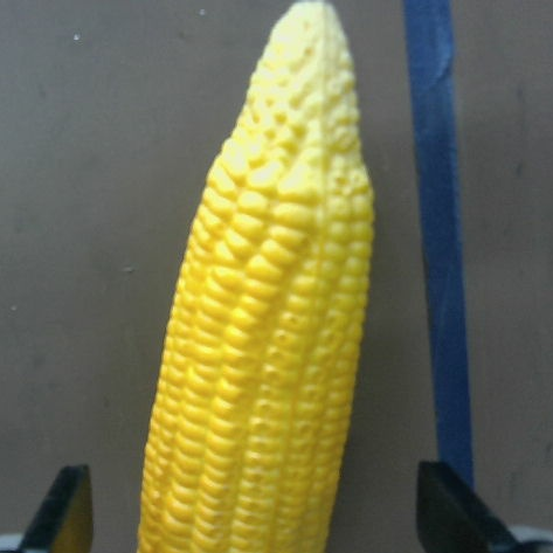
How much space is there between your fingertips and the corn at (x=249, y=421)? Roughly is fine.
Approximately 5 centimetres.

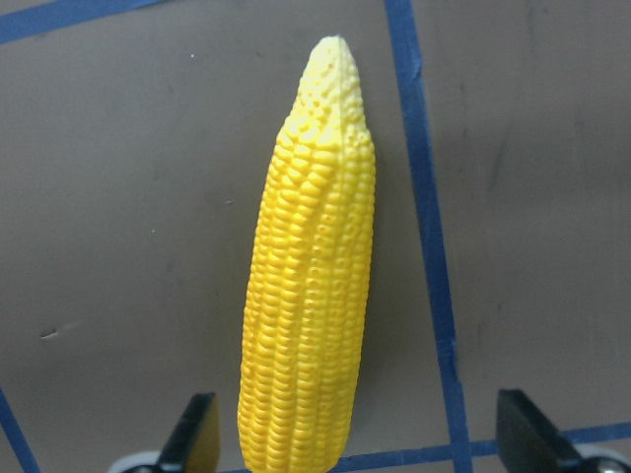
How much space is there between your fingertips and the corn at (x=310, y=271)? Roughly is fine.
Approximately 5 centimetres.

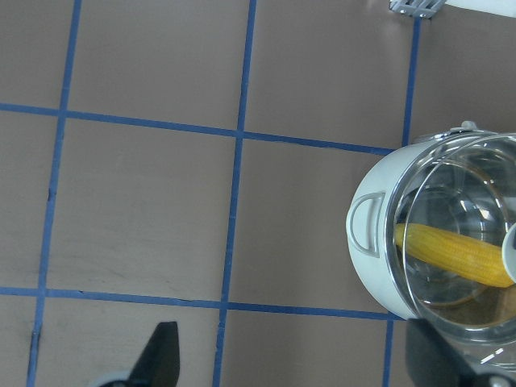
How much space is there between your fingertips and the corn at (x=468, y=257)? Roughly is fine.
Approximately 39 centimetres.

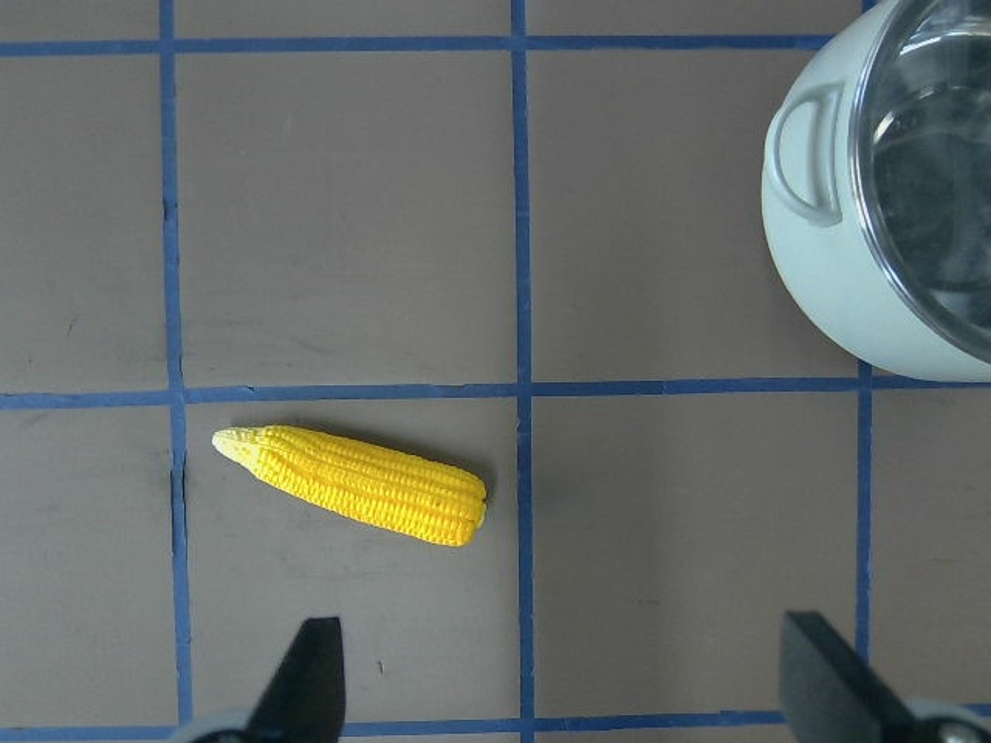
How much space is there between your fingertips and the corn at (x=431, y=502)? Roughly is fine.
Approximately 30 centimetres.

